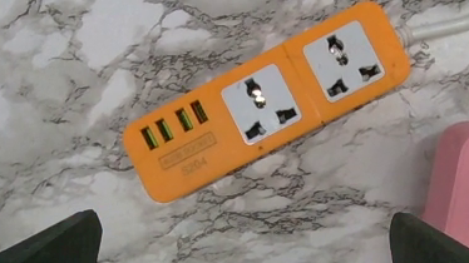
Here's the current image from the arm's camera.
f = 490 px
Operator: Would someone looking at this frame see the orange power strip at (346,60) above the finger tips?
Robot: yes
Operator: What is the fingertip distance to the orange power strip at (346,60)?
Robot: 143 millimeters
